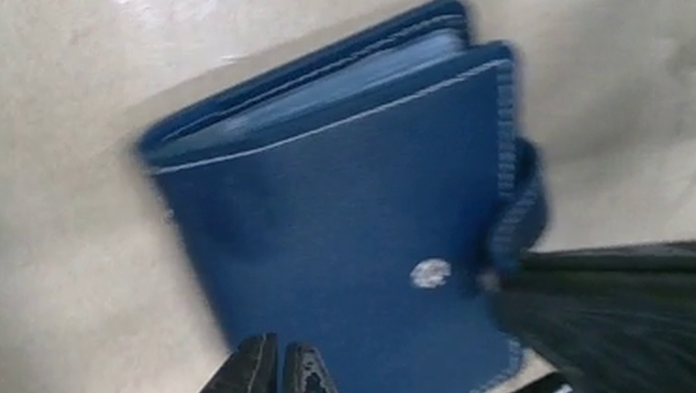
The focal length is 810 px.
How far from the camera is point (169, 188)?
0.159m

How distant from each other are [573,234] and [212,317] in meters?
0.108

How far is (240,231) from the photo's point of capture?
16.6 cm

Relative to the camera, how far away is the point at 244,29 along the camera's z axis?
15.6 centimetres

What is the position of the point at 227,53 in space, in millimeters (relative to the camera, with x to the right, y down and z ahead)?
(-24, -28, 157)

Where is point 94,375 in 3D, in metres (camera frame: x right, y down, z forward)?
(-0.060, 0.042, 0.187)

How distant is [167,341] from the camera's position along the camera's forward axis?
190 millimetres

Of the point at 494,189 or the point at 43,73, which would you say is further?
the point at 494,189

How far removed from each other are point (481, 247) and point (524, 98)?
38 millimetres

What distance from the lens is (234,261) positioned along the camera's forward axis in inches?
6.68

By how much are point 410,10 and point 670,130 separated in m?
0.097

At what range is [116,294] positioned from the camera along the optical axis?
177mm

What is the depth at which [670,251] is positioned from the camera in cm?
16.2

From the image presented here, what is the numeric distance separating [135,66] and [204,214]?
0.032 metres

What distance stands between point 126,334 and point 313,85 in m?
0.073

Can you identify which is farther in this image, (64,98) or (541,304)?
(541,304)

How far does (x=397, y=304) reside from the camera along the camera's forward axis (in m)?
0.191

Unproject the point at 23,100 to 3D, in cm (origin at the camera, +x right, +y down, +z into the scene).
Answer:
(-5.9, -1.8, 14.5)

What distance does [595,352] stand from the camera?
0.561 ft

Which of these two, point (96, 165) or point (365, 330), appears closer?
point (96, 165)

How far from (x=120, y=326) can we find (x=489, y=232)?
8.8 cm
